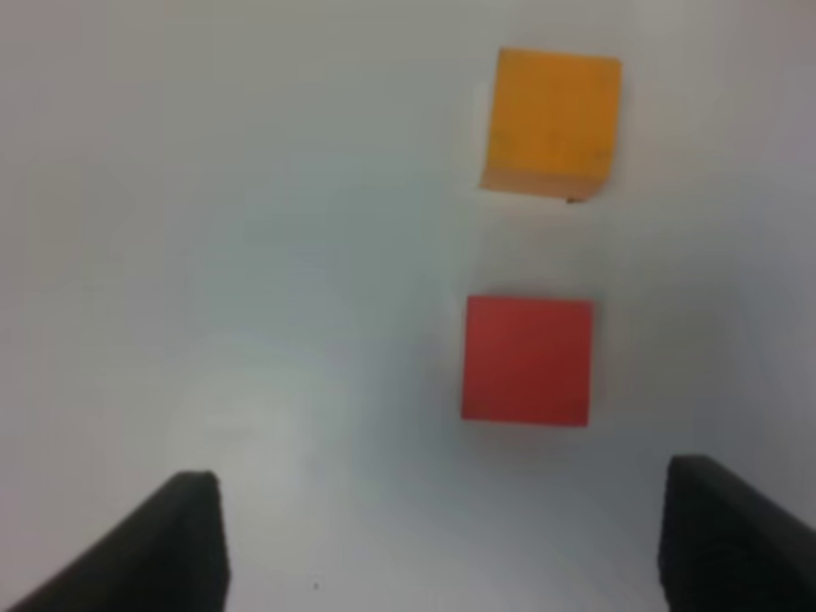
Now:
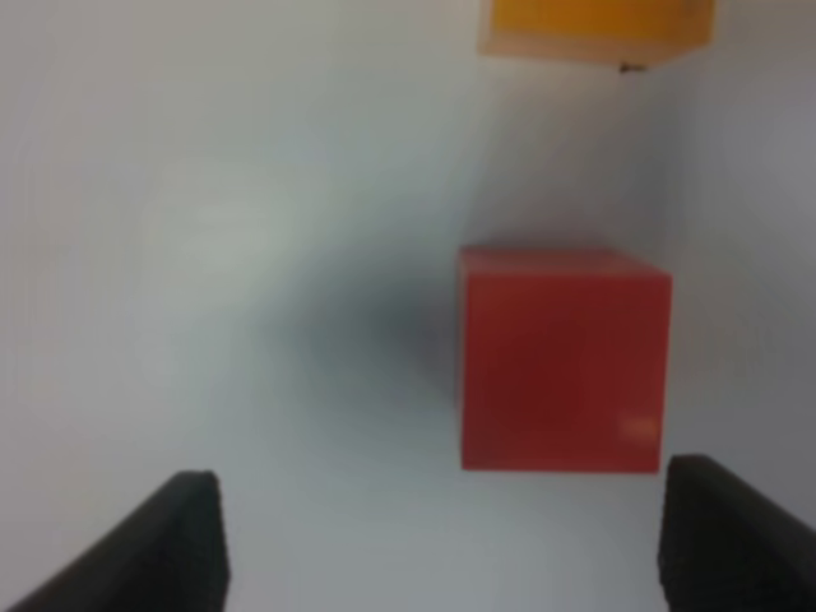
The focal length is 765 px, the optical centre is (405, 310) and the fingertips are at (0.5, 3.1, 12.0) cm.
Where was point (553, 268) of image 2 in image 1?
[521, 301]
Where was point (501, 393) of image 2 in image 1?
[487, 369]
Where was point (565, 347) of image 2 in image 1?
[527, 343]
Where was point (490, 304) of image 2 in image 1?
[481, 317]
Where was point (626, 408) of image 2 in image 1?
[565, 382]
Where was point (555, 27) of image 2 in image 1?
[518, 164]
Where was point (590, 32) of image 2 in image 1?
[538, 168]
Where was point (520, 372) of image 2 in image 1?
[499, 357]
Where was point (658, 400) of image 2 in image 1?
[585, 379]
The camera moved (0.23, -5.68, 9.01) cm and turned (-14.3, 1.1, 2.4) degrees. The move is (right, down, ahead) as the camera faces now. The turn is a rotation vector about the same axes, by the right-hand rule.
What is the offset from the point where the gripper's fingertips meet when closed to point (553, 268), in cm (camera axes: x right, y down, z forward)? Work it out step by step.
Same point in image 1: (521, 301)
Lens distortion: small
With the camera's turn undone = (521, 301) rotated by (14.3, -1.1, -2.4) degrees = (505, 101)
Disparity in y = 101 - 268 = -167 px
Pixels from centre = 101 - 310 = -209 px
Depth = (focal length * move down - pixels from centre * move ahead) / disparity = (765 * (-5.68) - (-209) * 9.01) / (-167) = (-4345.2 - (-1883.09)) / (-167) = -2462.11 / (-167) = 14.7 cm
Right of the camera = (x - centre x) * depth / focal length = (553 - 405) * 14.7 / 765 = 2.8 cm
Down from the camera = (y - centre y) * depth / focal length = (268 - 310) * 14.7 / 765 = -0.8 cm
From the fingertips = (right, down, depth) - fingertips = (2.8, -0.8, 14.7) - (0.5, 3.1, 12.0) = (2.3, -3.9, 2.7) cm
Between the fingers? no
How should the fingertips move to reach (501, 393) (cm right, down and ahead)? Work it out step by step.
Same point in image 1: (487, 369)
Lens distortion: small
With the camera's turn undone = (487, 369) rotated by (14.3, -1.1, -2.4) degrees = (471, 173)
Disparity in y = 173 - 393 = -220 px
Pixels from centre = 173 - 310 = -137 px
Depth = (focal length * move down - pixels from centre * move ahead) / disparity = (765 * (-5.68) - (-137) * 9.01) / (-220) = (-4345.2 - (-1234.37)) / (-220) = -3110.83 / (-220) = 14.1 cm
Right of the camera = (x - centre x) * depth / focal length = (501 - 405) * 14.1 / 765 = 1.8 cm
Down from the camera = (y - centre y) * depth / focal length = (393 - 310) * 14.1 / 765 = 1.5 cm
From the fingertips = (right, down, depth) - fingertips = (1.8, 1.5, 14.1) - (0.5, 3.1, 12.0) = (1.3, -1.6, 2.1) cm
Between the fingers? no
